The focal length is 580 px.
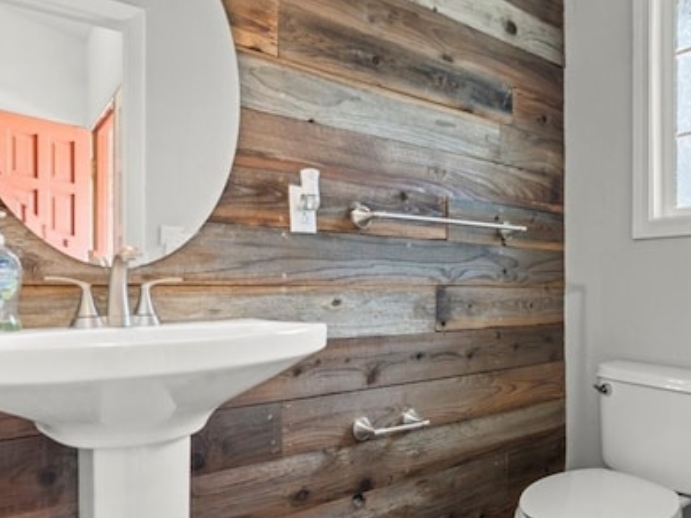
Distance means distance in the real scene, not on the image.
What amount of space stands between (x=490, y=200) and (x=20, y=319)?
4.45 ft

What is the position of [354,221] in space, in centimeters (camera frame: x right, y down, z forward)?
(3, -10, 155)

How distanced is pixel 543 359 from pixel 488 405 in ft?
1.05

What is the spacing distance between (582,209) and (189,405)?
1.65 m

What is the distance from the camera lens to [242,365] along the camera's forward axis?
0.86 meters

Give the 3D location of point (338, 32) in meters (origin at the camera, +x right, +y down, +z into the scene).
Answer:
(-0.02, -0.59, 1.54)

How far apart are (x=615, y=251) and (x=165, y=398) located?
1.64 meters

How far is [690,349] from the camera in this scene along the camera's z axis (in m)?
1.73

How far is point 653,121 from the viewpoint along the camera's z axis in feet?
6.13

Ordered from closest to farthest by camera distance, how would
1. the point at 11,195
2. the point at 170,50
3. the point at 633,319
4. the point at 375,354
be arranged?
the point at 11,195
the point at 170,50
the point at 375,354
the point at 633,319

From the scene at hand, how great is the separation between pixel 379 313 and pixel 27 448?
860 mm

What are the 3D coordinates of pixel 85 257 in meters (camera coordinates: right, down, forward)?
(-0.51, 0.00, 1.19)

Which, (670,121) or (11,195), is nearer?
(11,195)

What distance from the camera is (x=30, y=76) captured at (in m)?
1.17

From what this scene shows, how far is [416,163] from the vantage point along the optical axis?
170 centimetres

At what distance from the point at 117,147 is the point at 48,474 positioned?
2.18ft

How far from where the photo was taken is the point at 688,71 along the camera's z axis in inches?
71.9

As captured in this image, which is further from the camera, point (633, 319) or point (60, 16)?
point (633, 319)

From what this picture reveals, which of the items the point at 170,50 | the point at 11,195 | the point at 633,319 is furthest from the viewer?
the point at 633,319

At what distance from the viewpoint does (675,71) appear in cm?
185

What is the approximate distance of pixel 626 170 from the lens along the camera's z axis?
1925 millimetres

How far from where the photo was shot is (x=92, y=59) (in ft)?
4.05

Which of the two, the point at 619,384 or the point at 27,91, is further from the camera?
the point at 619,384
